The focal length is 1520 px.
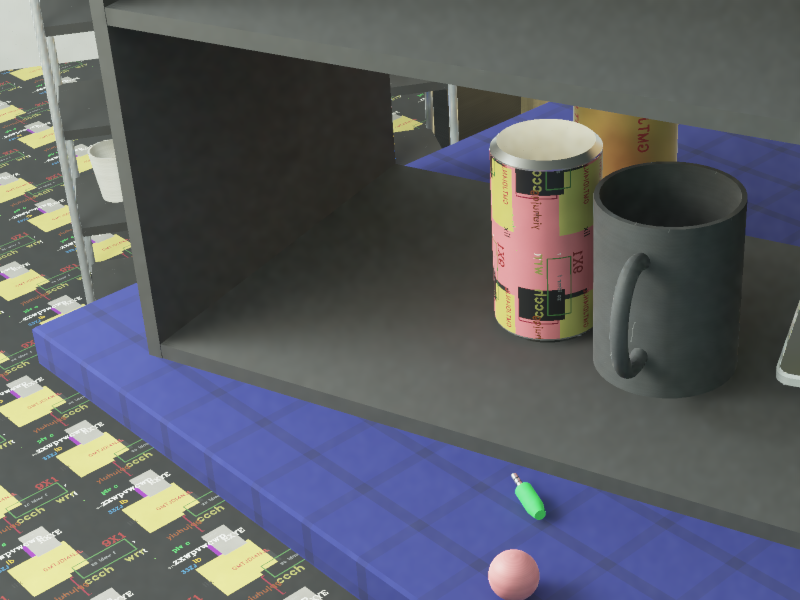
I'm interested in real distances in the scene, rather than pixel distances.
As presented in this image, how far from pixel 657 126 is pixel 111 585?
107.3 centimetres

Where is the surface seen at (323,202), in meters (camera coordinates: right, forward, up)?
(-0.054, 1.077, 0.069)

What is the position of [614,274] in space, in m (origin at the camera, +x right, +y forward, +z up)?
(0.119, 0.842, 0.014)

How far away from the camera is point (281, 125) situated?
101.1 centimetres

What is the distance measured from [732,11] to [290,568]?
1.16 m

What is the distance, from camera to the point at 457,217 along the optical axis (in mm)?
1072

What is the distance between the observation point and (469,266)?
1.01m

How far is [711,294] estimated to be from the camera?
834mm

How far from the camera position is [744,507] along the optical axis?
77.7cm

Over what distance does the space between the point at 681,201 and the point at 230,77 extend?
28.9 cm

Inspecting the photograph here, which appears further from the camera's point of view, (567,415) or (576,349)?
(576,349)

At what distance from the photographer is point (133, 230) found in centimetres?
91.1

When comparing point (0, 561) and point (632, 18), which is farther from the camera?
point (0, 561)

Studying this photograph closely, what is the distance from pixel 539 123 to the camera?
90.5 cm

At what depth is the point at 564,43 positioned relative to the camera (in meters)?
0.75

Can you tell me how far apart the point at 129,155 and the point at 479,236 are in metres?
0.27

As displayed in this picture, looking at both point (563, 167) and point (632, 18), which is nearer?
point (632, 18)
